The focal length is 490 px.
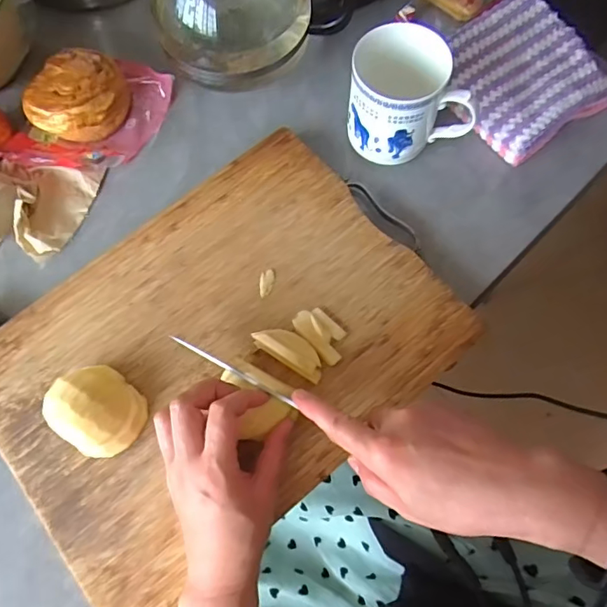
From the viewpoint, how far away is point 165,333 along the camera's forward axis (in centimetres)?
42.9

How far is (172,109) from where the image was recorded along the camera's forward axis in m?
0.520

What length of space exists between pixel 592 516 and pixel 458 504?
0.071 meters

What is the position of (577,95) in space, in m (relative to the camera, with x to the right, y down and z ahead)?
(0.249, -0.189, 0.450)

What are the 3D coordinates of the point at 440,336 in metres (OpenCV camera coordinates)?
(0.116, 0.028, 0.418)

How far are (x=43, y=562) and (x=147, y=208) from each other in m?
0.319

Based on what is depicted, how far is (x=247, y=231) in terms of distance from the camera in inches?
17.93

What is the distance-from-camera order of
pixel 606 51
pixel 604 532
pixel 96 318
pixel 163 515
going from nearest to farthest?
1. pixel 604 532
2. pixel 163 515
3. pixel 96 318
4. pixel 606 51

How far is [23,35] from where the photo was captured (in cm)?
52.1

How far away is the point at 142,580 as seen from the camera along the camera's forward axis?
370 millimetres

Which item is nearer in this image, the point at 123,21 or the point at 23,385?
the point at 23,385

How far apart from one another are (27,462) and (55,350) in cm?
9.3

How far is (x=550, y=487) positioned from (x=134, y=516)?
0.971 ft

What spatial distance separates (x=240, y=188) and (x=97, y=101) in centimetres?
16.4

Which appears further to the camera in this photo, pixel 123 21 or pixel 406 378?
pixel 123 21

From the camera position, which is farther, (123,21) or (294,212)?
(123,21)

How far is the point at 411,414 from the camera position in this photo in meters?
0.314

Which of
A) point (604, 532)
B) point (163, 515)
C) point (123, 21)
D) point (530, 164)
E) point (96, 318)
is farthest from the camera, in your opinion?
point (123, 21)

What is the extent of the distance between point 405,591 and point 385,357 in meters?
0.202

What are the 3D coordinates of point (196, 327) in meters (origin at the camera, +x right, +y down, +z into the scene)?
(-0.093, 0.021, 0.430)

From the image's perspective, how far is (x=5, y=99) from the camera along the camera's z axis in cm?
52.1

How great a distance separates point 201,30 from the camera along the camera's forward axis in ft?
1.552

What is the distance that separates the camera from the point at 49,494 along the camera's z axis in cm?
38.9
